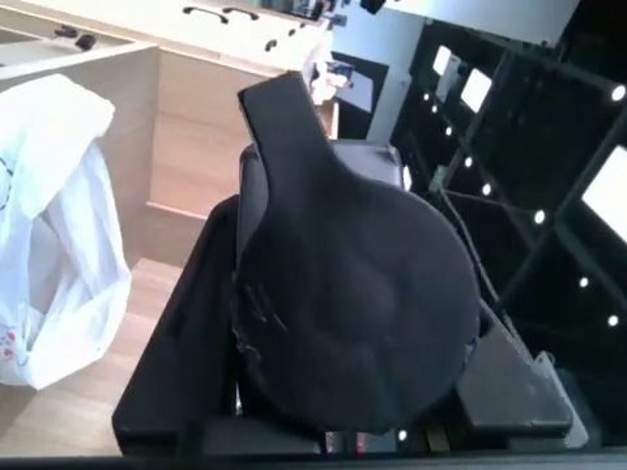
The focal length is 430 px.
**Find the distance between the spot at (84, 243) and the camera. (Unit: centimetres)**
51.4 centimetres

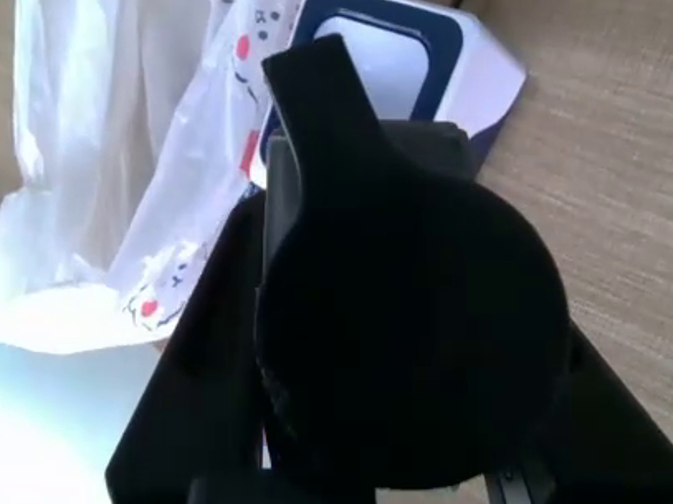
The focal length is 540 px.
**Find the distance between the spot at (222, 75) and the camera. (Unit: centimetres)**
24.8 centimetres

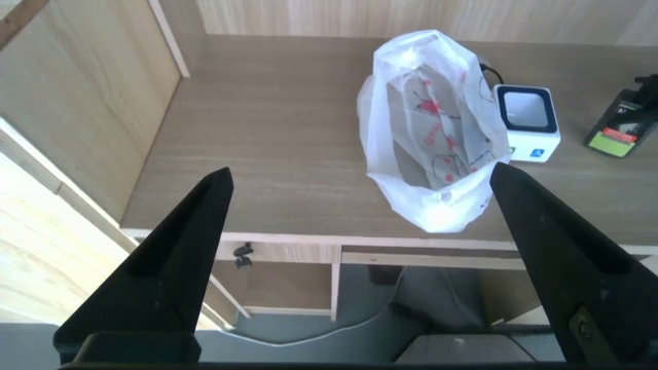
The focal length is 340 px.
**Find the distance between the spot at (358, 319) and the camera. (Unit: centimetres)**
108.3 centimetres

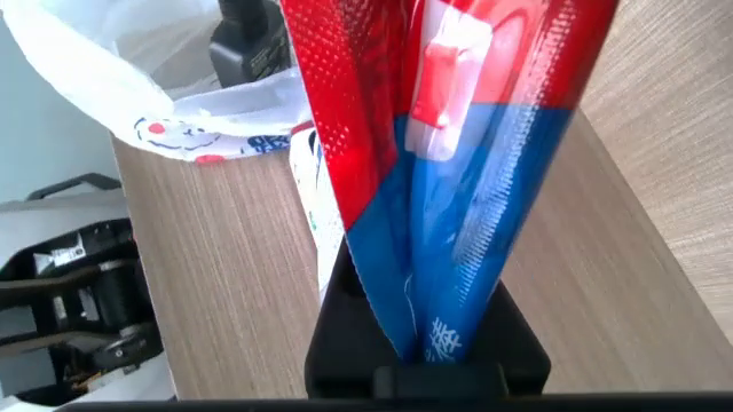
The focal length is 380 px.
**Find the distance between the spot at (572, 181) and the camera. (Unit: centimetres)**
38.1 centimetres

